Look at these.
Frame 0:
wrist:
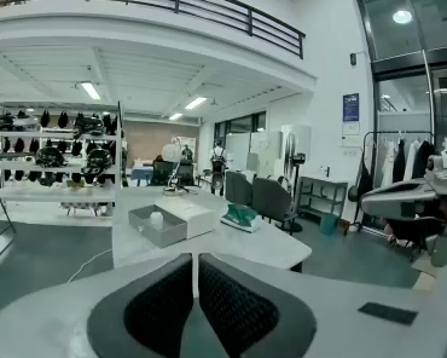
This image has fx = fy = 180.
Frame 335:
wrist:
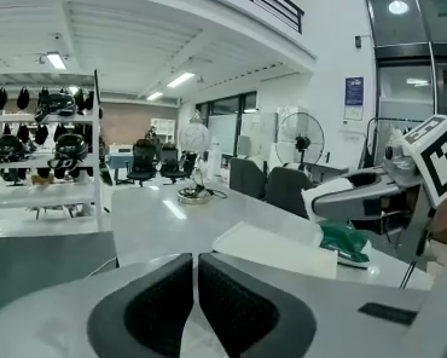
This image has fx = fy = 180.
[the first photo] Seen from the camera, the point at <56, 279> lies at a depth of 96 centimetres.
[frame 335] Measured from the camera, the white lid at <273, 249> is 38 centimetres away.
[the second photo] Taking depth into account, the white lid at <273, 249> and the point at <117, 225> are 46 centimetres apart.
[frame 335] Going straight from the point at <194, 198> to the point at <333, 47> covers 347 centimetres.
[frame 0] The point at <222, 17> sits 231 centimetres from the camera.
